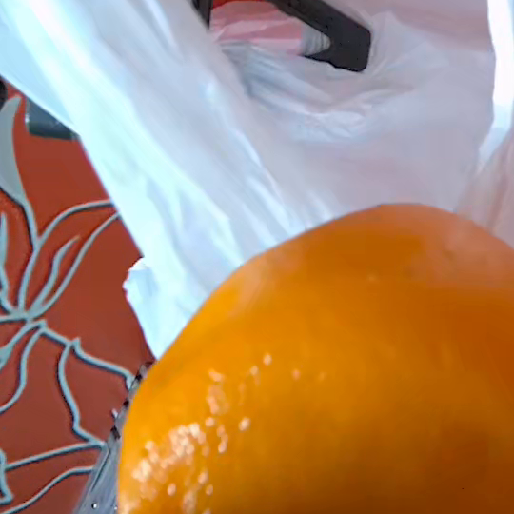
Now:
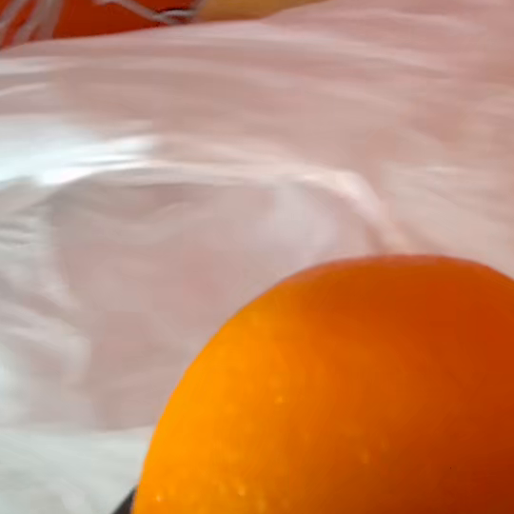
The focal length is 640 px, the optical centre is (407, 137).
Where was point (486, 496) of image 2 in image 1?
moved
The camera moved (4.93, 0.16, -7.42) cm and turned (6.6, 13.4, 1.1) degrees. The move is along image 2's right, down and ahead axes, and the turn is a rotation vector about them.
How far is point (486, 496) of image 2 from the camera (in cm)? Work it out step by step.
Match in image 1: it moved, so can't triangulate
Depth ~ 6.3 cm
